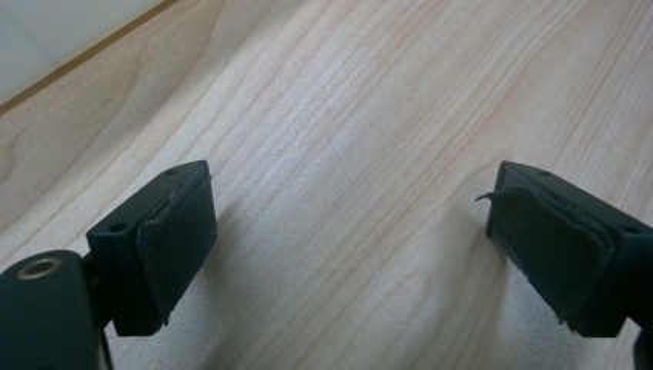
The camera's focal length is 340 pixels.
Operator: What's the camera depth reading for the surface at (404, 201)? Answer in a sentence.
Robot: Measured from the camera, the surface at (404, 201) is 104mm away.
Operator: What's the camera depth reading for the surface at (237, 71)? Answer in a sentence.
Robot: Measured from the camera, the surface at (237, 71) is 126mm away.
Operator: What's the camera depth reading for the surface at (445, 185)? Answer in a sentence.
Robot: Measured from the camera, the surface at (445, 185) is 107mm away.
